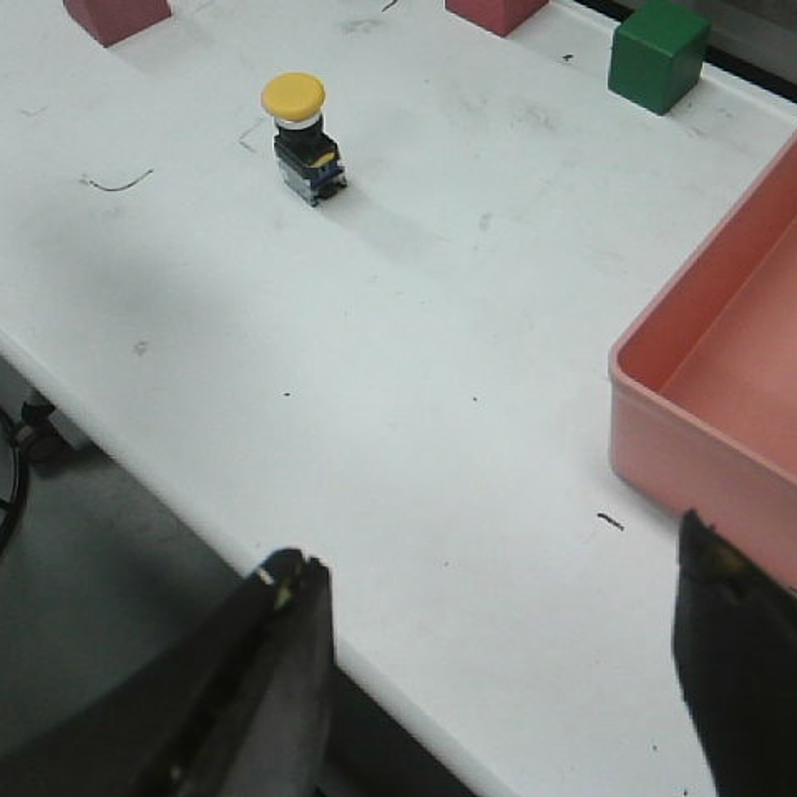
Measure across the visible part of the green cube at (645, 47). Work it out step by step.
Physical size ≈ 6.8 cm
Edges: (614, 32), (699, 74)
Size in the image = √((699 − 614)² + (74 − 32)²) = 95 px
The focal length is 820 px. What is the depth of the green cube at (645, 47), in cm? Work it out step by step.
Distance = focal length × physical size / size in the image = 820 × 6.8 / 95 = 58.7 cm
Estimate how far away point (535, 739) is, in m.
0.368
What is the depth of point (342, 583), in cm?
40.6
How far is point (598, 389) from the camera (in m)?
0.463
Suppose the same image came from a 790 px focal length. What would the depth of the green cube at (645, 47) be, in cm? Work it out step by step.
Distance = focal length × physical size / size in the image = 790 × 6.8 / 95 = 56.5 cm
